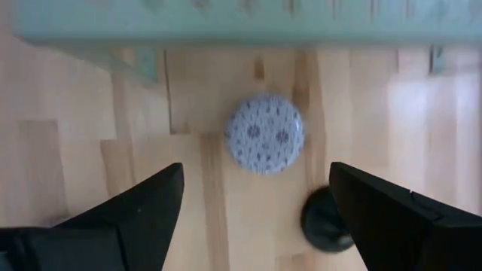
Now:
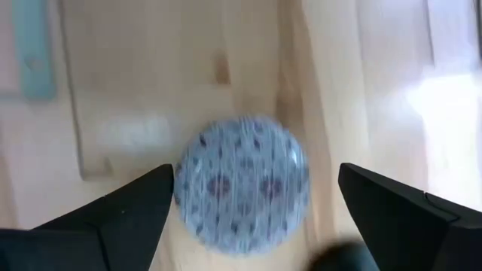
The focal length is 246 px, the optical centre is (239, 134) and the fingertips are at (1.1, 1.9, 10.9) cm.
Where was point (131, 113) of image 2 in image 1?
[201, 92]
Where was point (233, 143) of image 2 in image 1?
[265, 109]
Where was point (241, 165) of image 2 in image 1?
[267, 121]
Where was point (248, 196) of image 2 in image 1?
[268, 140]
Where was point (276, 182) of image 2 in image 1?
[285, 134]
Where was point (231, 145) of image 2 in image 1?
[264, 110]
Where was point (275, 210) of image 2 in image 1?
[282, 150]
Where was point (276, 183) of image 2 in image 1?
[285, 135]
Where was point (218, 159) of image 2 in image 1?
[255, 117]
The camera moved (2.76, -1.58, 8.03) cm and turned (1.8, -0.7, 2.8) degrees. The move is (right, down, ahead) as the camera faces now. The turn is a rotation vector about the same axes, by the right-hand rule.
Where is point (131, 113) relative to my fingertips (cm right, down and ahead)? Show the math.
Same point in image 1: (201, 92)
Lens distortion: small
Without the rotation = (201, 92) rotated by (-1.8, 0.7, -2.8) degrees = (202, 102)
Shift in x = 202 − 131 = 71 px
Pixels from centre = 202 − 239 = -37 px
Depth = (focal length × move right − pixels from centre × move ahead) / shift = (246 × 2.76 − (-37) × 8.03) / 71 = (678.96 − (-297.11)) / 71 = 976.07 / 71 = 13.7 cm
Right of the camera = (x − centre x) × depth / focal length = (131 − 239) × 13.7 / 246 = -6.0 cm
Down from the camera = (y − centre y) × depth / focal length = (113 − 134) × 13.7 / 246 = -1.2 cm
Offset = (right, down, depth) − fingertips = (-6.0, -1.2, 13.7) − (1.1, 1.9, 10.9) = (-7.1, -3.1, 2.8) cm
Would closing now pinch that exact spot? no
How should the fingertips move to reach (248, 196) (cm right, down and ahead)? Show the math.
Same point in image 1: (268, 140)
Lens distortion: small
Without the rotation = (268, 140) rotated by (-1.8, 0.7, -2.8) degrees = (272, 146)
Shift in y = 146 − 196 = -50 px
Pixels from centre = 146 − 134 = 12 px
Depth = (focal length × move down − pixels from centre × move ahead) / shift = (246 × (-1.58) − 12 × 8.03) / (-50) = (-388.68 − 96.36) / (-50) = -485.04 / (-50) = 9.7 cm
Right of the camera = (x − centre x) × depth / focal length = (248 − 239) × 9.7 / 246 = 0.4 cm
Down from the camera = (y − centre y) × depth / focal length = (196 − 134) × 9.7 / 246 = 2.4 cm
Offset = (right, down, depth) − fingertips = (0.4, 2.4, 9.7) − (1.1, 1.9, 10.9) = (-0.7, 0.5, -1.2) cm
Would closing now pinch that exact spot? yes
